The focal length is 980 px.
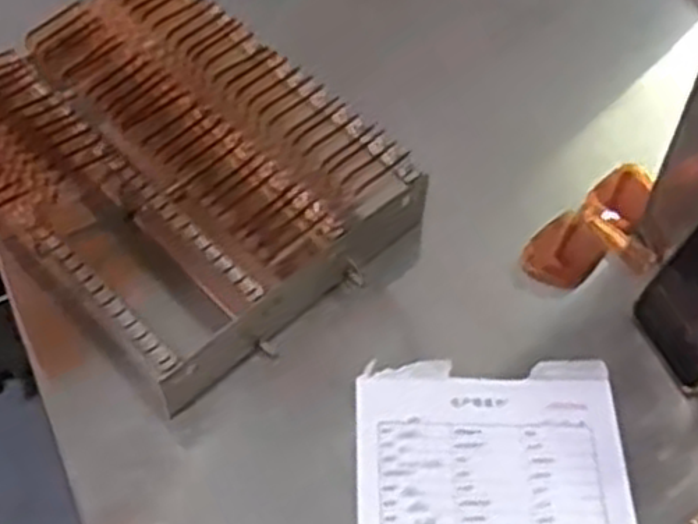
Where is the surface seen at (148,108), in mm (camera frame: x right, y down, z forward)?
(-148, -114, 717)

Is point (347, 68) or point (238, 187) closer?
point (238, 187)

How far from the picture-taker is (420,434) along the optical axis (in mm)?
668

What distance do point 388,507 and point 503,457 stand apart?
0.085 meters

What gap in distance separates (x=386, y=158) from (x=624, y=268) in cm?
20.9

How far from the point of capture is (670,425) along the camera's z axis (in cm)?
69.0

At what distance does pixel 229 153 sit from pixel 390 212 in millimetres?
125

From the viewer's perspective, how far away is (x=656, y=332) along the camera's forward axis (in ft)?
2.257

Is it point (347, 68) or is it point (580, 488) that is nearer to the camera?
point (580, 488)

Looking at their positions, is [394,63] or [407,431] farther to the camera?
[394,63]

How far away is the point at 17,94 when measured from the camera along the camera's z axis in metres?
0.723

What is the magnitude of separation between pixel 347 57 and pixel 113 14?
20.1cm

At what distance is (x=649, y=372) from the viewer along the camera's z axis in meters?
0.709

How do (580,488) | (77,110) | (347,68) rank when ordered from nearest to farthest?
(580,488) → (77,110) → (347,68)

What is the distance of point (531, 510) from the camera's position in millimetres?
640

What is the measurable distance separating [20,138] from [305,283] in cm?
23.6

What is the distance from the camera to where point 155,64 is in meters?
0.734

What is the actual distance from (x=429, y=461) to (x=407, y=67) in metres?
0.336

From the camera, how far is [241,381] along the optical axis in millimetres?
689

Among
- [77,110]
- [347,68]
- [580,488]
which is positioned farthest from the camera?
[347,68]

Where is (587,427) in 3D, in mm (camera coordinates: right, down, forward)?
(160, 110, 672)

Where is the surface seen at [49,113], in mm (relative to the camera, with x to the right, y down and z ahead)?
(-223, -110, 720)

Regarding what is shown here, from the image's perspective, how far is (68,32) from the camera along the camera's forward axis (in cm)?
75.2
